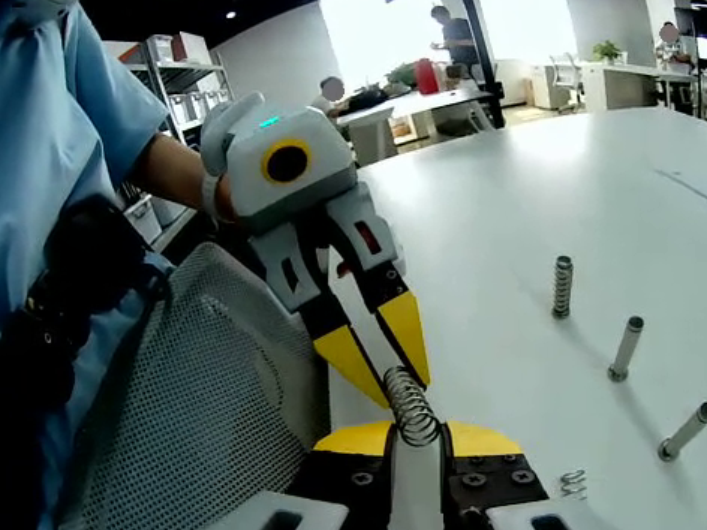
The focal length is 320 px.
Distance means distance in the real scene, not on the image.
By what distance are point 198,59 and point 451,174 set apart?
3.73 m

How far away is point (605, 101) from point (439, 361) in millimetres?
3631

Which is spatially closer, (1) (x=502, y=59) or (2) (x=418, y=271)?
(2) (x=418, y=271)

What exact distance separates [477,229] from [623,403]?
0.28 metres

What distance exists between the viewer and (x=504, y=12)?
116.06 inches

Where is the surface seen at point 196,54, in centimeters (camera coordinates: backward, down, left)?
(-276.5, -238.9, 193.7)

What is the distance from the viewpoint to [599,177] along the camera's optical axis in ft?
1.26

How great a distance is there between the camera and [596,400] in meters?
0.16

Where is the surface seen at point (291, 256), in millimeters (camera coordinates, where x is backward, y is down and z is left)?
(-189, -5, 38)

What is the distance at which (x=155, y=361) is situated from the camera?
0.20 m

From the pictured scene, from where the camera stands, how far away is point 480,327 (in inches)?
10.23

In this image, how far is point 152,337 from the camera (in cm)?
21.0

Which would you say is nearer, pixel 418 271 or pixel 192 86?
pixel 418 271

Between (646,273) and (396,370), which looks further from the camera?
(646,273)

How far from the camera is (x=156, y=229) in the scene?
62.42 inches

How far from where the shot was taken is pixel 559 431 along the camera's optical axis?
0.512 ft

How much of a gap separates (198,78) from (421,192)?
390.9 cm

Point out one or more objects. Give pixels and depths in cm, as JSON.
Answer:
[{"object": "coil", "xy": [411, 404], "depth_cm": 12.1}]
